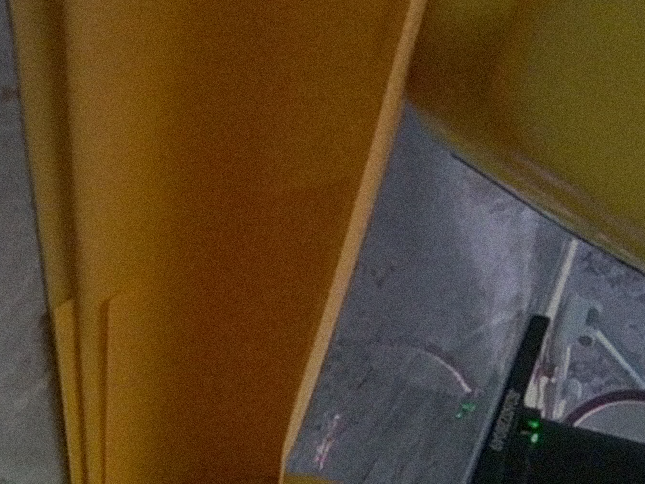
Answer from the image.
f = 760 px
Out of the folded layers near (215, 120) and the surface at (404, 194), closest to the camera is the folded layers near (215, 120).
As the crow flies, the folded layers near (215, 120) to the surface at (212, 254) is 0.014 meters.
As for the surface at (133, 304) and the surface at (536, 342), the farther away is the surface at (536, 342).
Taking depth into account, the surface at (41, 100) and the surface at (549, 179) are 0.043 meters apart.
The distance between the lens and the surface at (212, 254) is 0.077 meters.
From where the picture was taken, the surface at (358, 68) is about 0.072 meters away.
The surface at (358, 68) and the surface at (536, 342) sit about 0.366 meters from each other.
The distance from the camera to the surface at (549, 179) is 0.067 meters.
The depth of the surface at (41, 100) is 0.059 meters.
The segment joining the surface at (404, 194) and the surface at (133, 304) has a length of 0.098 meters.
